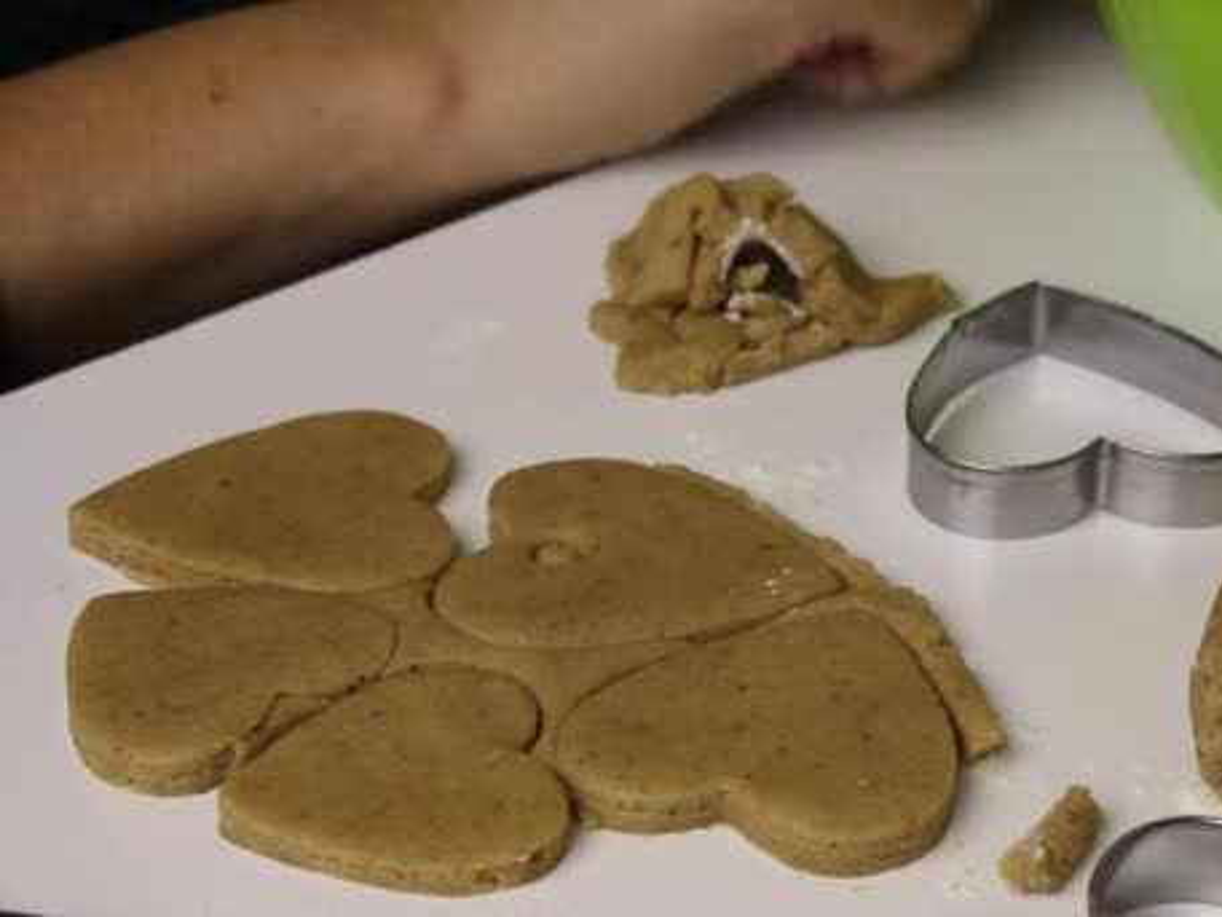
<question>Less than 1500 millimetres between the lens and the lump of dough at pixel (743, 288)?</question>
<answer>Yes.</answer>
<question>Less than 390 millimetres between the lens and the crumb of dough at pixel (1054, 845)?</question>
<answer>No.</answer>
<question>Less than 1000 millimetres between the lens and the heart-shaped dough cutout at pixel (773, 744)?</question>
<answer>Yes.</answer>
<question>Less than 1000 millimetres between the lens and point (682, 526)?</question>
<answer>Yes.</answer>
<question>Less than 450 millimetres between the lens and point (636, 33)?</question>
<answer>No.</answer>
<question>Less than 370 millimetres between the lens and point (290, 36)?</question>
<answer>No.</answer>
